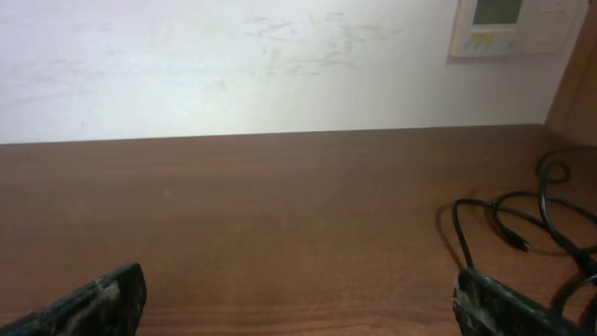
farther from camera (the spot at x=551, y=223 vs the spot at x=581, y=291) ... spot at x=551, y=223
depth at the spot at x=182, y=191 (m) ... 0.453
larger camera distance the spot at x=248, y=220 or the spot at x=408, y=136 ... spot at x=408, y=136
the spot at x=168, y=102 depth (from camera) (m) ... 0.587
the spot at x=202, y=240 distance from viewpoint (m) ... 0.364
